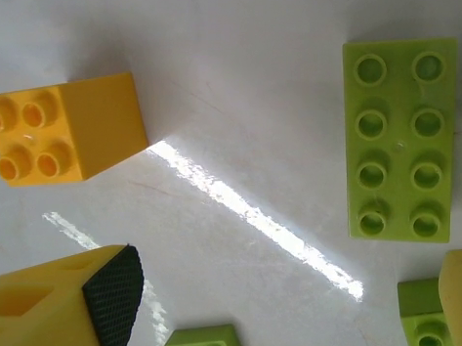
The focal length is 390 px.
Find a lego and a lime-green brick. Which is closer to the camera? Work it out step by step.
Lego: at (62, 133), depth ≈ 12.0 cm
Lime-green brick: at (213, 343), depth ≈ 16.5 cm
Comparison: 12.0 < 16.5
Closer: lego
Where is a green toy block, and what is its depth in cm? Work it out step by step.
Position in the image: (399, 82)
Opposite edges: (399, 41), (399, 239)
Apparent size = 239 − 41 = 198 px
Actual size ≈ 6.2 cm
Distance = focal length × actual size ÷ apparent size = 390 × 6.2 ÷ 198 = 12.2 cm
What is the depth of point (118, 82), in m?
0.144
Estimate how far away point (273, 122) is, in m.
0.143
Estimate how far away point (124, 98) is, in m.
0.146
